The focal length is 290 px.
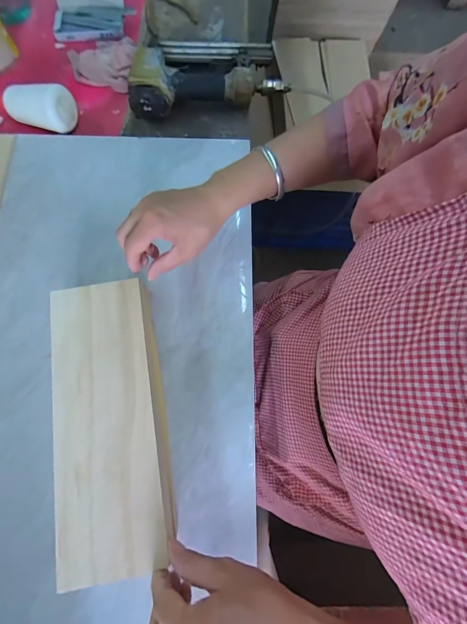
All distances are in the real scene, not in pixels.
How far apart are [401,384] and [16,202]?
0.513 metres

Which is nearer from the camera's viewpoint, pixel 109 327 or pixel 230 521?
pixel 109 327

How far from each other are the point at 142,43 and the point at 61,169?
328 millimetres

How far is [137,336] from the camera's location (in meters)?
0.330

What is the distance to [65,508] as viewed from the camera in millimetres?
287

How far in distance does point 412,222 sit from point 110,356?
30.6 centimetres

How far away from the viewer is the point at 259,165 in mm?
309

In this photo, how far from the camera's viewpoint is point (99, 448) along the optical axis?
30.4cm

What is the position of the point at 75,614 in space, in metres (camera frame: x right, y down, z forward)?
(-0.170, 0.318, 0.337)

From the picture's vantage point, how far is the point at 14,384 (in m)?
0.363

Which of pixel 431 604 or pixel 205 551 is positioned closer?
pixel 431 604

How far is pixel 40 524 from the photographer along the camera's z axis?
352 millimetres

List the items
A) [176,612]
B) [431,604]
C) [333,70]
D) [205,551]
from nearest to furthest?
[431,604], [176,612], [205,551], [333,70]

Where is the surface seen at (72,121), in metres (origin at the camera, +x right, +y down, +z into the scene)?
(-0.264, -0.313, 0.438)

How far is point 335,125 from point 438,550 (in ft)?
1.124

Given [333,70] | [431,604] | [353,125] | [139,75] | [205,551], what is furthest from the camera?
[333,70]

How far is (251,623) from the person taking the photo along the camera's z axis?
0.762 feet

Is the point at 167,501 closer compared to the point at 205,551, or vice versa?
the point at 167,501

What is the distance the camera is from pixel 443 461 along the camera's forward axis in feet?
0.496

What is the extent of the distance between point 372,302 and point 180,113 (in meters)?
0.450

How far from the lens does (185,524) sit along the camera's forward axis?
34.5 cm

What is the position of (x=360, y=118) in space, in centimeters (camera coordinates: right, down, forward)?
(12.7, -19.7, 28.2)

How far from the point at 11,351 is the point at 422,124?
19.52 inches
